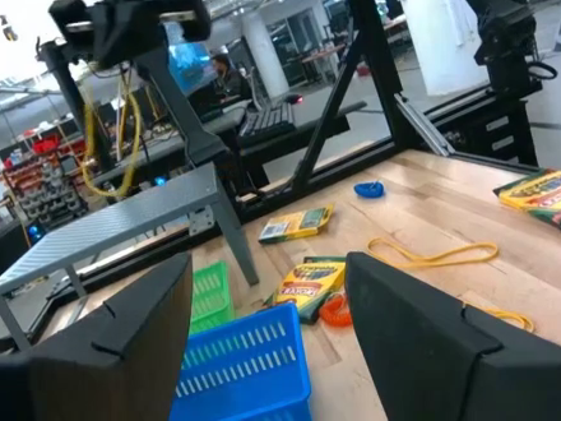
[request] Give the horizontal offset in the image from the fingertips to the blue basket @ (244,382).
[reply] Just about 0.002 metres left.
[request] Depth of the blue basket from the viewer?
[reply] The depth is 0.367 metres.
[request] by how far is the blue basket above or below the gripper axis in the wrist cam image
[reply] Approximately 0.226 metres down.
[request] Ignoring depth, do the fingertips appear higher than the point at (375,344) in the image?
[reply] Yes.
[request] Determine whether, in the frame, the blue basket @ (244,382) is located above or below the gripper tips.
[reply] In the frame, the blue basket @ (244,382) is below the gripper tips.
